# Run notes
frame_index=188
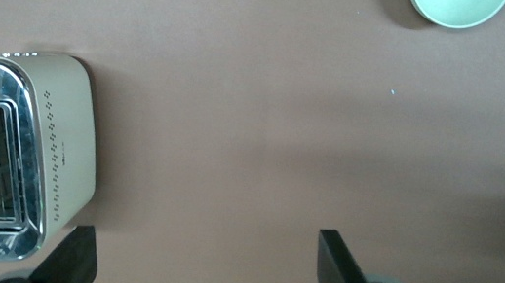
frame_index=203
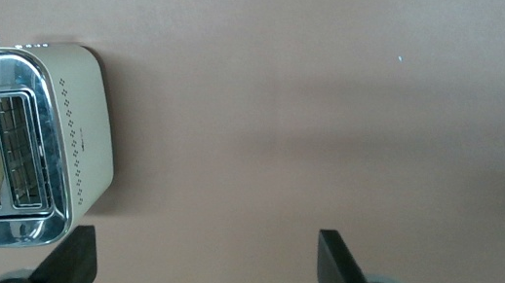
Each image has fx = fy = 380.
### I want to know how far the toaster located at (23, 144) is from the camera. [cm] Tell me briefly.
About 47.1 cm from the camera.

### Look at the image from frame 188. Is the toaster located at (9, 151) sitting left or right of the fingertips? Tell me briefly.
That's left.

